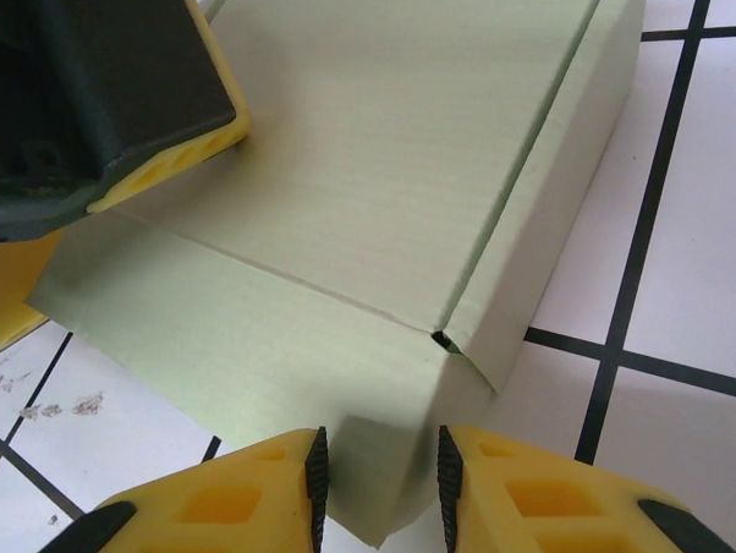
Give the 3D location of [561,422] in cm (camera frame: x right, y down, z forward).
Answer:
(4.5, 3.4, 11.1)

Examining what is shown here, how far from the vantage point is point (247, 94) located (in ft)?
0.49

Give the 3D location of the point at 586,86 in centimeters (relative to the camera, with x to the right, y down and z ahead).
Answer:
(4.6, -4.0, 10.0)

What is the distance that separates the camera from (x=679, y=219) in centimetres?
11.8

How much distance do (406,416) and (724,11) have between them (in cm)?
14.8

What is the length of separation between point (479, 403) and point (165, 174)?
3.56 inches

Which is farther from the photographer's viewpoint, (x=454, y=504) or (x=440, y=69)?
(x=440, y=69)

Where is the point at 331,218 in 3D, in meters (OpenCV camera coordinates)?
(-0.008, -0.014, 0.113)

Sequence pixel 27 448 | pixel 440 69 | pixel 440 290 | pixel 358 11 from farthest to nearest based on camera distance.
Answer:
1. pixel 27 448
2. pixel 358 11
3. pixel 440 69
4. pixel 440 290

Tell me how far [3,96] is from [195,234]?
5.6 centimetres

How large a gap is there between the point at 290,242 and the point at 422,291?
0.122 feet

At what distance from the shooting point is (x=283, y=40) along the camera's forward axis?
0.15m

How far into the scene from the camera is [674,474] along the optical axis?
98 millimetres

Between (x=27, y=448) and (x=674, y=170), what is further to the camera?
(x=27, y=448)

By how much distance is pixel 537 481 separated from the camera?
6.9 cm

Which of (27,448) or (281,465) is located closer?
(281,465)

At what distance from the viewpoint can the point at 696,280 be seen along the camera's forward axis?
11.1 cm

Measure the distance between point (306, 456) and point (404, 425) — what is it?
21mm

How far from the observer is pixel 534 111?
0.10 meters

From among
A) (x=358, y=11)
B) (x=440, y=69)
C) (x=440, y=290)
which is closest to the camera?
(x=440, y=290)

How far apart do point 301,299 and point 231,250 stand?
2.9cm

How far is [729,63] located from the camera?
12.9cm

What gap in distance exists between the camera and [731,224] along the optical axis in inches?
4.43
